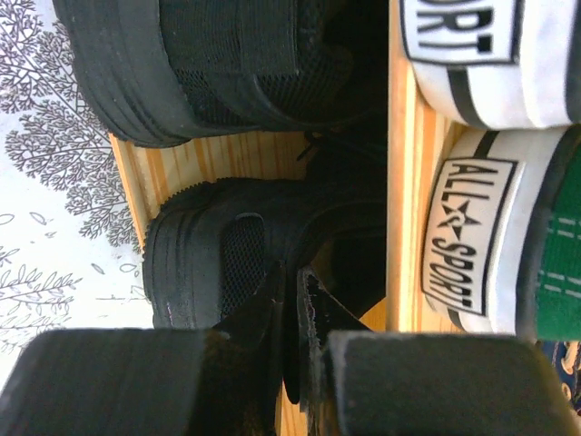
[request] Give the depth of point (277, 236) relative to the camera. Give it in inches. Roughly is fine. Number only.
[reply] 5
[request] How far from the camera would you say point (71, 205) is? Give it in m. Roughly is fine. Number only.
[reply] 0.16
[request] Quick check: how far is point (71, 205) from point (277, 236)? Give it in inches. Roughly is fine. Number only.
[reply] 4
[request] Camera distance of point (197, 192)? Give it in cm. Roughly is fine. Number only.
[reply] 18
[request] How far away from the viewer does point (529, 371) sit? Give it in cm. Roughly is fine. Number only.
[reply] 3
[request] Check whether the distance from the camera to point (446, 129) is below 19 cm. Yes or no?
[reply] yes
